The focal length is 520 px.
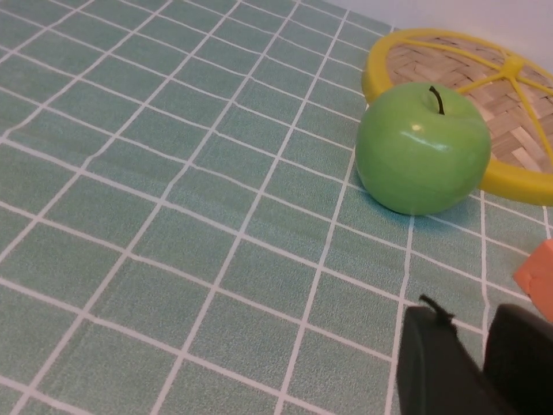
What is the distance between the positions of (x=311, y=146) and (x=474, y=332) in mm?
157

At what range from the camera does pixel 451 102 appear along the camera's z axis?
1.025 ft

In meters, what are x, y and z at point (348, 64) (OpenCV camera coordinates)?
(0.063, -0.124, 0.456)

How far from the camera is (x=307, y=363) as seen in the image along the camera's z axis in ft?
0.790

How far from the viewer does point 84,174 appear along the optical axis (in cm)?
28.4

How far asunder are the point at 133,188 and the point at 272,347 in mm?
118

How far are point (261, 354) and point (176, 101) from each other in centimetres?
19.2

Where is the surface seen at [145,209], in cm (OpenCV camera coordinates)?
(-7.1, 0.1, 27.8)

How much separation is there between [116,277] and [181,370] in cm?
5.6

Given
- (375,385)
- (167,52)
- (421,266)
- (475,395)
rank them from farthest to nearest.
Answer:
(167,52), (421,266), (375,385), (475,395)

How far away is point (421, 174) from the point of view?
0.974ft

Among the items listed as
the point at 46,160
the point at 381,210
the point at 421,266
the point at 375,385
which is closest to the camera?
the point at 375,385

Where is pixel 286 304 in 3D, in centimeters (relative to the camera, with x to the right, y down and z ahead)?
(0.5, 4.9, 26.0)

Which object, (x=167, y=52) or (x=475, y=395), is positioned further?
(x=167, y=52)

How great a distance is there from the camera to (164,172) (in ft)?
0.991

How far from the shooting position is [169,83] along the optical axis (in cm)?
36.5

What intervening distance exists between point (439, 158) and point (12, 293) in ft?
0.740

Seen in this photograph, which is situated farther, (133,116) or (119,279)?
(133,116)

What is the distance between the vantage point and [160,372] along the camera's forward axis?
218 millimetres

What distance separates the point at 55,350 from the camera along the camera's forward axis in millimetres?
212

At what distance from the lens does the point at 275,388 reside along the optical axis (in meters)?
0.228

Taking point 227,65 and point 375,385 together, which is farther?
point 227,65

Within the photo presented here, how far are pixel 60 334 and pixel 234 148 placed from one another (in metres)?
0.162
